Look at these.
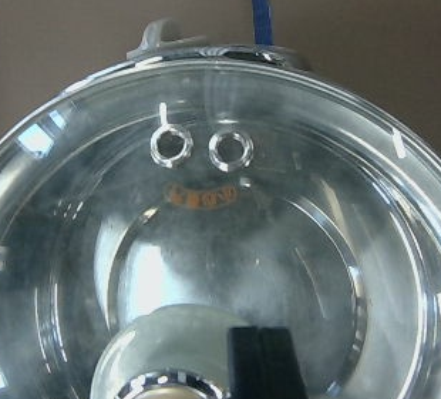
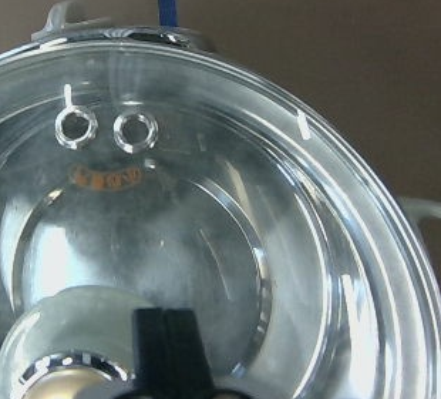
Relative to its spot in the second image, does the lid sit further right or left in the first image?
right
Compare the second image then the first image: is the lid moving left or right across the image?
right
